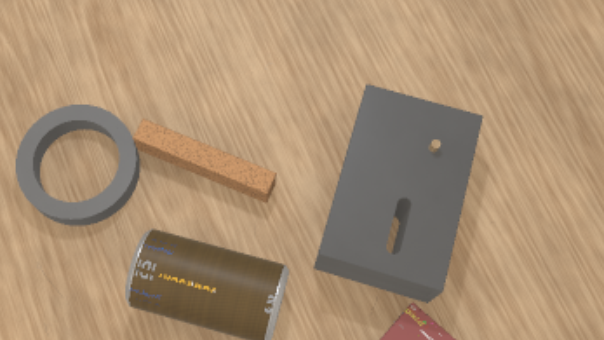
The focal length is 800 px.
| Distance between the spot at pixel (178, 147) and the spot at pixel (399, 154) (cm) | 19 cm |
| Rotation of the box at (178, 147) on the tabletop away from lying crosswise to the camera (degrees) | 22° |
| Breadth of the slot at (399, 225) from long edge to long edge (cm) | 1 cm |
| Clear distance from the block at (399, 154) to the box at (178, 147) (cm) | 5 cm |
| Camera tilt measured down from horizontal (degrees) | 72° |
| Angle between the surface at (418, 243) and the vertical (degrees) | 90° |
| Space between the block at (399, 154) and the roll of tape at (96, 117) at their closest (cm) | 17 cm |
